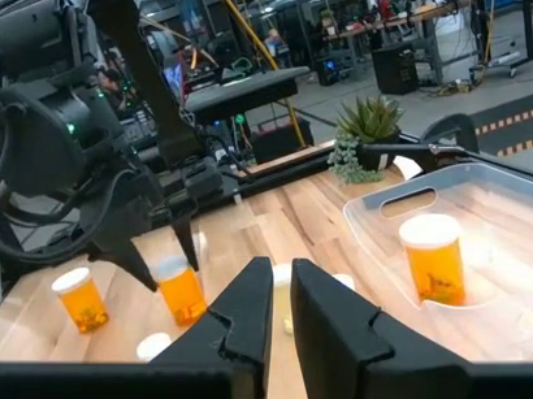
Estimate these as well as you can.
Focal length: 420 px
* **fingertips to the white cap near 432,230 along approach axis:** 220 millimetres
* **fingertip-to-white cap near 432,230 lateral offset:** 143 millimetres right
